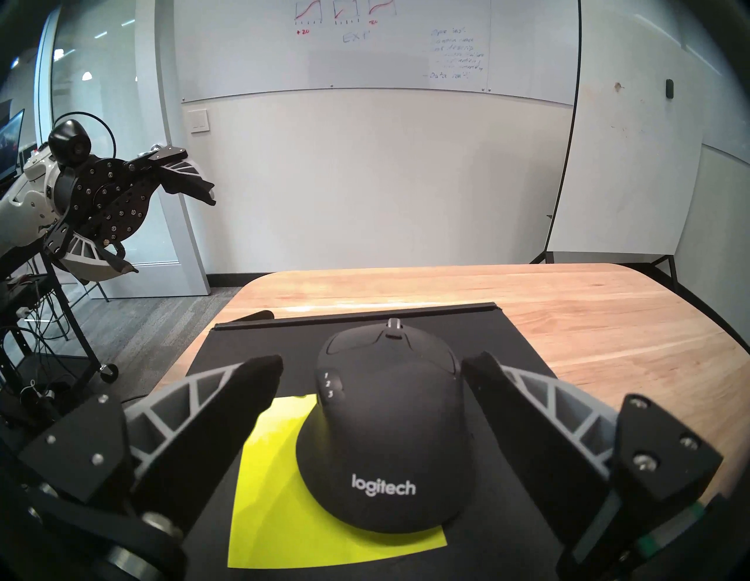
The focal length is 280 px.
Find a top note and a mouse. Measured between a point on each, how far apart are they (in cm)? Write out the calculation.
Top note: pixel (283, 507), depth ≈ 9.6 cm
Mouse: pixel (390, 426), depth ≈ 8.8 cm
Difference across the image ≈ 5.6 cm
Depth difference = 9.6 − 8.8 = 0.8 cm
Straight-line distance = √(difference across the image² + depth difference²) = √(5.6² + 0.8²) = 5.7 cm
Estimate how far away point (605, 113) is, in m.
1.288
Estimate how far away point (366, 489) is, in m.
0.084
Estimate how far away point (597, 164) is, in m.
1.424
